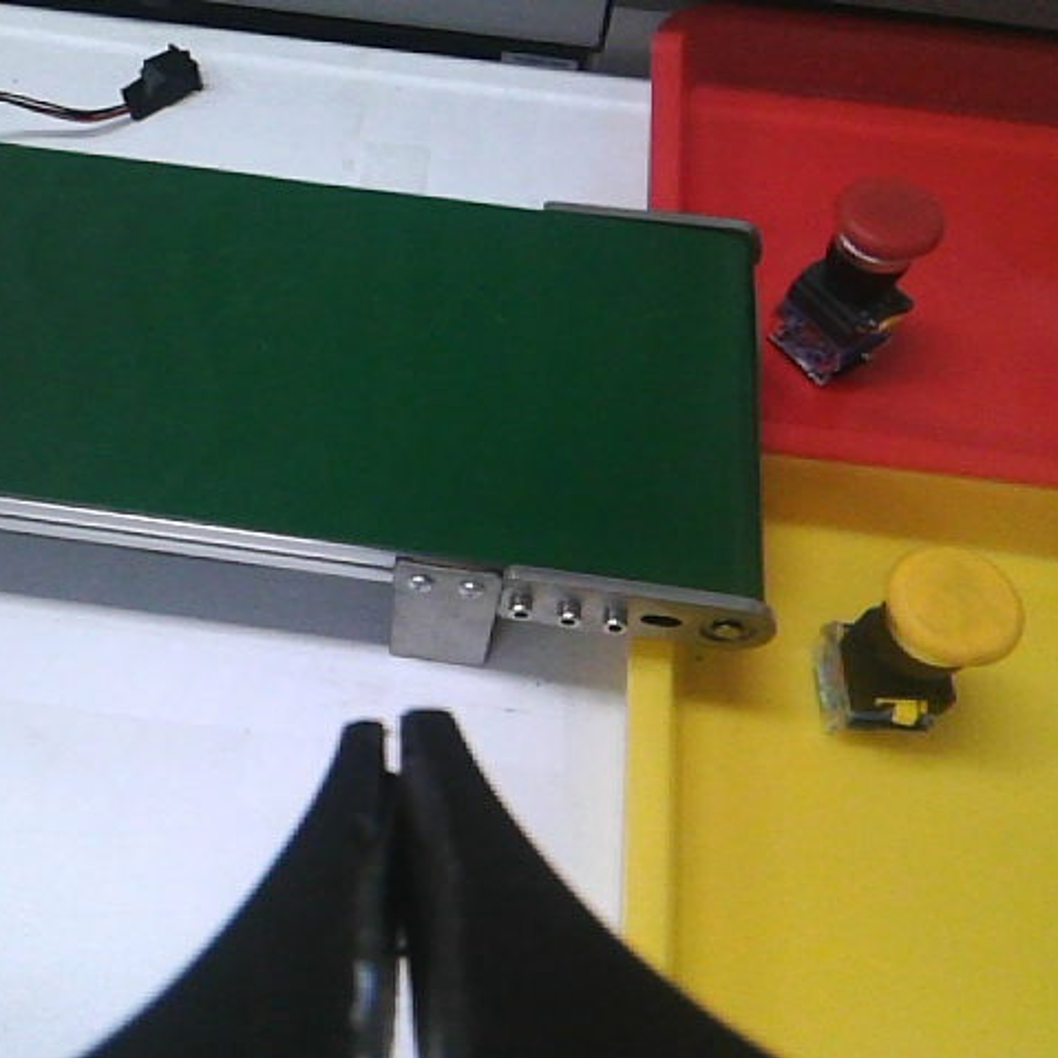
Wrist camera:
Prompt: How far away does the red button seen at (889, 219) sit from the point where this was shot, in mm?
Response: 386

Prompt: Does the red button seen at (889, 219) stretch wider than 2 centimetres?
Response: Yes

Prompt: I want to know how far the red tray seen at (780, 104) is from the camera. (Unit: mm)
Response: 534

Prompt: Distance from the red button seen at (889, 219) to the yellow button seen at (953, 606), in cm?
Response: 15.1

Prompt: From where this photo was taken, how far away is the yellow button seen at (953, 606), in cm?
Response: 31.2

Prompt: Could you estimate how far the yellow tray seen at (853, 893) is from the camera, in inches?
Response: 13.3

